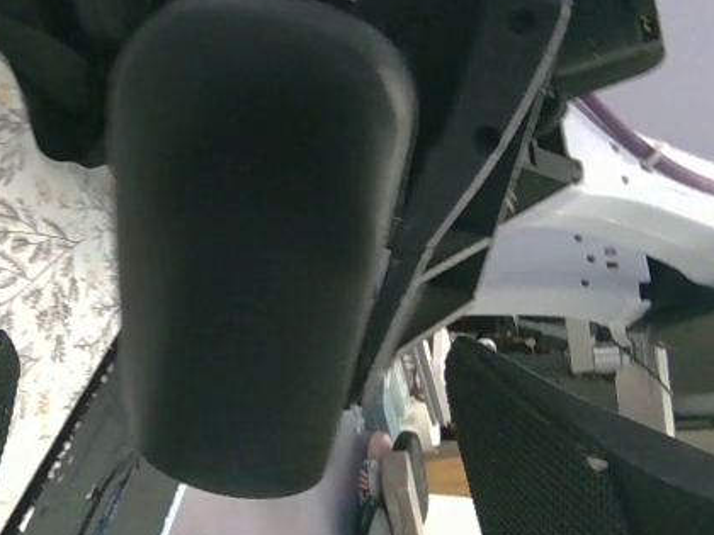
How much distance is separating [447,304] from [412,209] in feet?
0.17

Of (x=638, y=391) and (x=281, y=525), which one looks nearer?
(x=281, y=525)

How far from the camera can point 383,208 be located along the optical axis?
0.503 feet

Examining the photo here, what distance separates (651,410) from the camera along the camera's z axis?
1099mm

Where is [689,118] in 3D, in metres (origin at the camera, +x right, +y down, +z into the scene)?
(0.326, -0.150, 0.778)

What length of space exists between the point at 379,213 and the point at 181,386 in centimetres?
6.8

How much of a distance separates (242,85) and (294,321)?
56mm

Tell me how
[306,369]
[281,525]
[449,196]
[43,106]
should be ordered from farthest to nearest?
1. [281,525]
2. [43,106]
3. [449,196]
4. [306,369]

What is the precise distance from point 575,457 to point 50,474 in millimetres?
373

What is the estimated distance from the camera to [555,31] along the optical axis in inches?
8.22

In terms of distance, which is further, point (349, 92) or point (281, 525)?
point (281, 525)

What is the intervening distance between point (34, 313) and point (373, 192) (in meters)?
0.32

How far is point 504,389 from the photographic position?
0.397ft

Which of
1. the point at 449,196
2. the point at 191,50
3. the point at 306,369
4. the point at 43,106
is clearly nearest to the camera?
the point at 191,50

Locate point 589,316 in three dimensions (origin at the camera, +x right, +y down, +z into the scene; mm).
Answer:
(159, 34, 540)

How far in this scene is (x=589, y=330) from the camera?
1098 mm

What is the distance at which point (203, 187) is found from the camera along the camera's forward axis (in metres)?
0.15

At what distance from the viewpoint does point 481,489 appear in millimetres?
131

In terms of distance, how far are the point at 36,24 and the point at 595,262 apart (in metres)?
0.38

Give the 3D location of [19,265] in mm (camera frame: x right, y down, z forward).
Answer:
(-193, -1, 396)

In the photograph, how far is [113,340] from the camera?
1.593ft

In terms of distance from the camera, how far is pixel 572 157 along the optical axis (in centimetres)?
38.7
